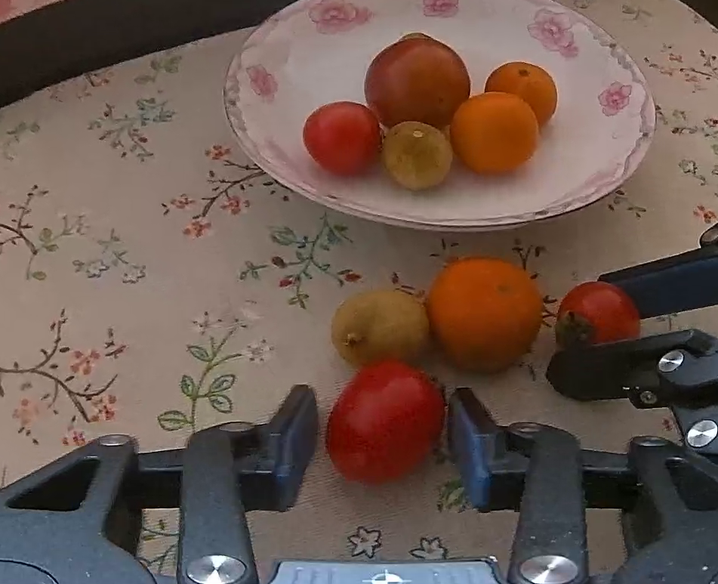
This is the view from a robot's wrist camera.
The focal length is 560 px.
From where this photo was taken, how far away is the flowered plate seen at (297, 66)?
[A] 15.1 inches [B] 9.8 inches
[B]
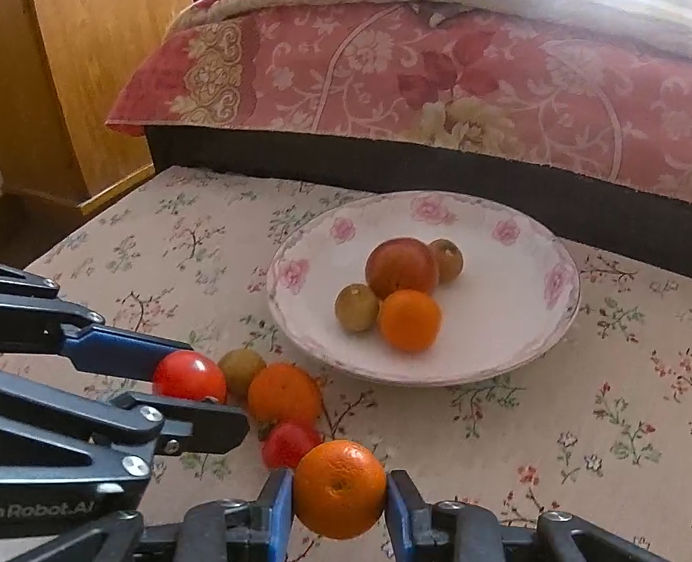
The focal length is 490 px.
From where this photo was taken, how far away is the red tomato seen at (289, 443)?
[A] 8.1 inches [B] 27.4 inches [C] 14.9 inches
[A]
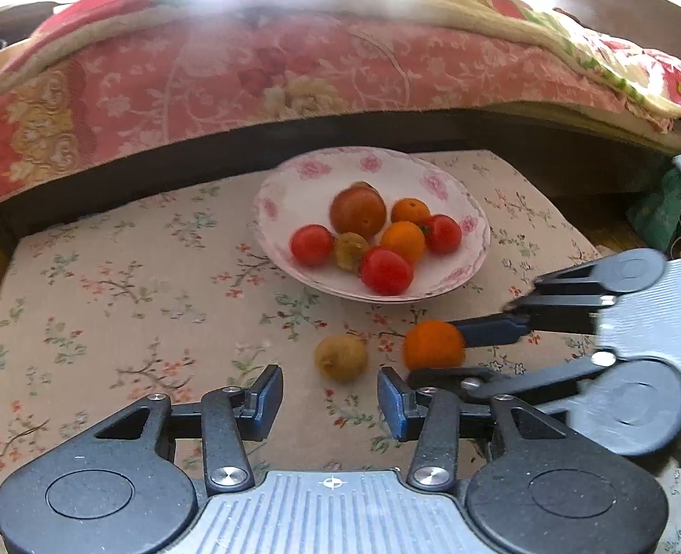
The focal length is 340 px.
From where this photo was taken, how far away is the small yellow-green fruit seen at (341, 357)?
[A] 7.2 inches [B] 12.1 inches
[A]
